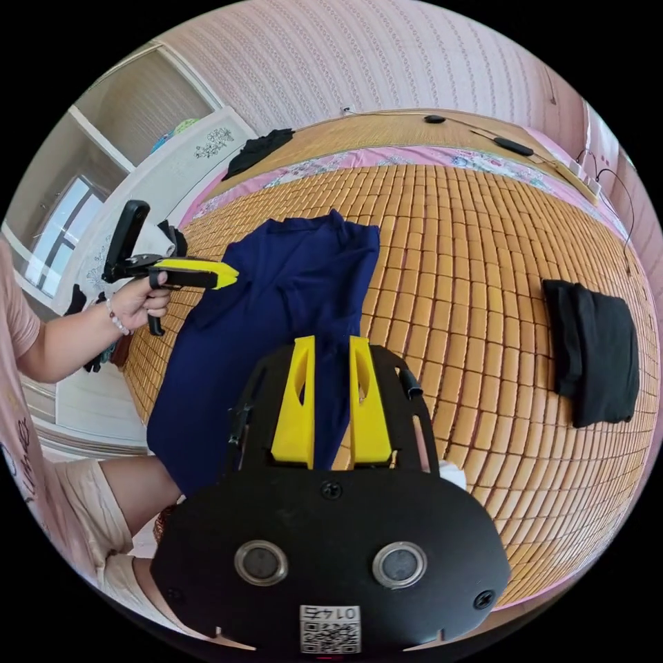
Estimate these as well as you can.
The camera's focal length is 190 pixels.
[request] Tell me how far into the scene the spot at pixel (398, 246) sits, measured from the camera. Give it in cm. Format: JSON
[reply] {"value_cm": 26.0}
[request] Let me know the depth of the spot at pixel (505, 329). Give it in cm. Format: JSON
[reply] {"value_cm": 17.5}
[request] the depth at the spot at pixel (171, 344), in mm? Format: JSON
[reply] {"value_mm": 385}
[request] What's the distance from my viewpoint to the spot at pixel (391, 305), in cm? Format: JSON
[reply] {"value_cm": 23.4}
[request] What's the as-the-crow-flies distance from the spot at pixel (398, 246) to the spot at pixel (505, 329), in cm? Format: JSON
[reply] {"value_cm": 18.5}
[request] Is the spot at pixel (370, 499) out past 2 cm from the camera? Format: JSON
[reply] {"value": true}
